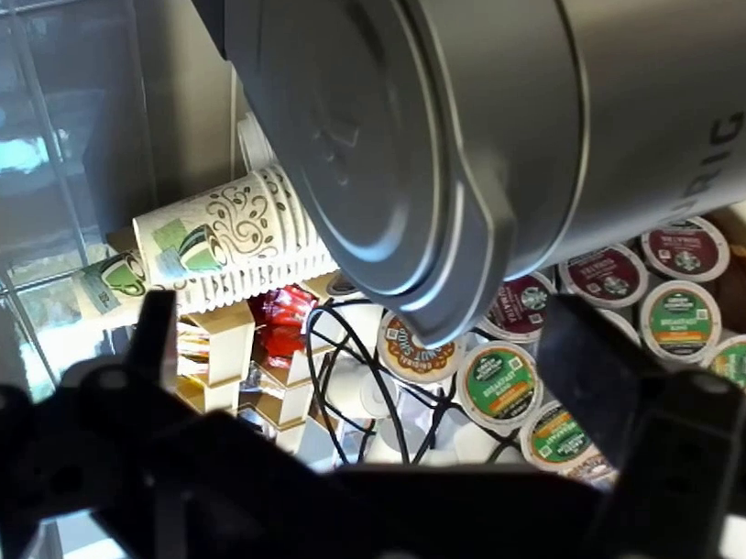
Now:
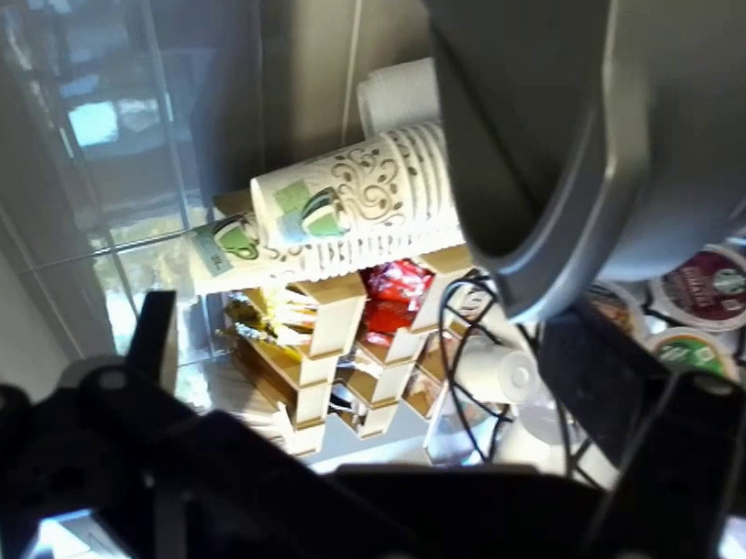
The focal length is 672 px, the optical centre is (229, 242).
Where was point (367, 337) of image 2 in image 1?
[269, 361]
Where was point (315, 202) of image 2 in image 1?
[192, 239]
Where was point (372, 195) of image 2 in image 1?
[244, 230]
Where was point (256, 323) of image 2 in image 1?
hidden
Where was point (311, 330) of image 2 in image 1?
[207, 359]
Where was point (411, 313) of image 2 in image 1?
[304, 336]
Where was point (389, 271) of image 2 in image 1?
[280, 298]
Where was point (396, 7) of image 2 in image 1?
hidden
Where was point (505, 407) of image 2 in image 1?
[370, 423]
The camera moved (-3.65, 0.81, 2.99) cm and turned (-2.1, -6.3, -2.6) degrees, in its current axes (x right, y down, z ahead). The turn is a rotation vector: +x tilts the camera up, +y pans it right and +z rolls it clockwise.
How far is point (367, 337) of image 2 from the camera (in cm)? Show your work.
In image 1: (269, 361)
Lens distortion: small
With the camera's turn undone = (269, 361) rotated by (2.1, 6.3, 2.6) degrees = (339, 340)
Shift in x = 339 - 367 = -28 px
Pixels from centre = 339 - 229 = 110 px
Depth = (focal length * move right - pixels from centre * move ahead) / shift = (672 * (-3.65) - 110 * 2.99) / (-28) = (-2452.8 - 328.9) / (-28) = -2781.7 / (-28) = 99.3 cm
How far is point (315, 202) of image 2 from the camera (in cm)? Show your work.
In image 1: (192, 239)
Lens distortion: small
With the camera's turn undone = (192, 239) rotated by (2.1, 6.3, 2.6) degrees = (267, 214)
Shift in x = 267 - 315 = -48 px
Pixels from centre = 267 - 229 = 38 px
Depth = (focal length * move right - pixels from centre * move ahead) / shift = (672 * (-3.65) - 38 * 2.99) / (-48) = (-2452.8 - 113.62) / (-48) = -2566.42 / (-48) = 53.5 cm
